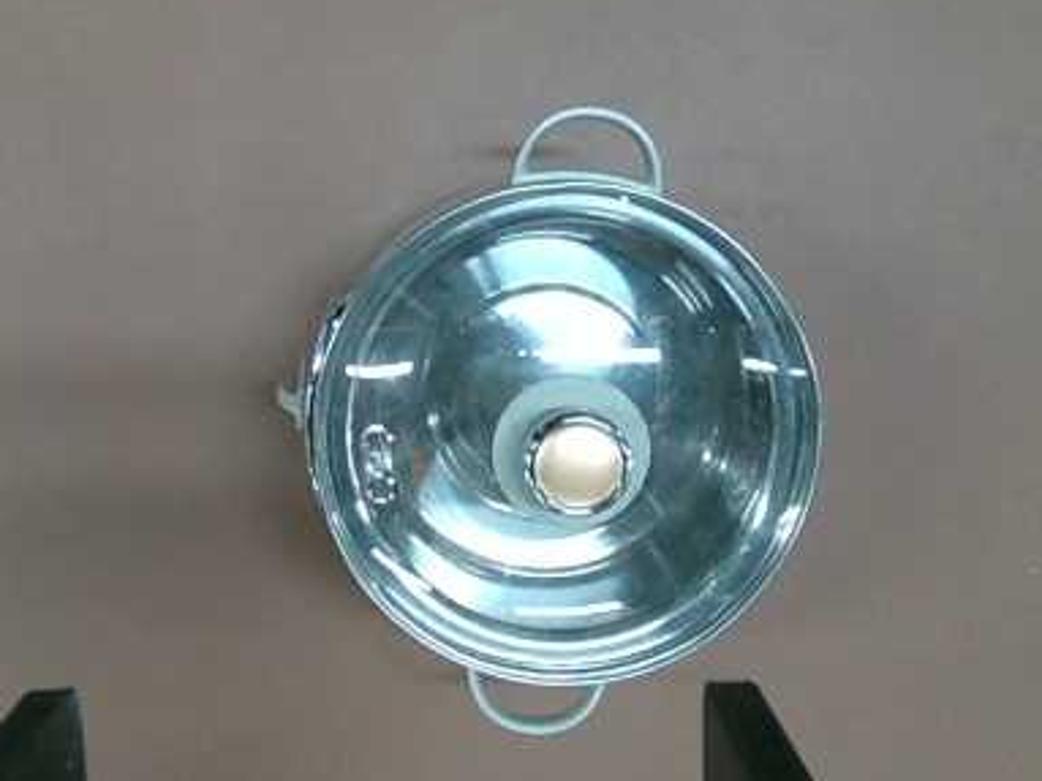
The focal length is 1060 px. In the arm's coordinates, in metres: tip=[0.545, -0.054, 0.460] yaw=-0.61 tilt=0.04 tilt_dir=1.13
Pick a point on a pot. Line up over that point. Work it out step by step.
Pot: at (556, 398)
Where the gripper would land: (442, 370)
Gap right in the image ≈ 0.052 m
Gap up in the image ≈ 0.002 m
Image right, in the arm's axes = (cos(yaw), sin(yaw)) = (cos(-0.61), sin(-0.61)) = (0.820, -0.573)
Image up, in the arm's axes = (-sin(yaw), cos(yaw)) = (0.573, 0.820)
Move = gap right * image right + gap up * image up = 0.052 * (0.820, -0.573) + 0.002 * (0.573, 0.820) = (0.044, -0.028) m
Target = tip + move = (0.545, -0.054) + (0.044, -0.028) = (0.589, -0.082) m
Distance to move = sqrt(0.044^2 + (-0.028)^2) = 0.052 m
Already lined up (within 0.02 m)? 0.052 >= 0.02, so no
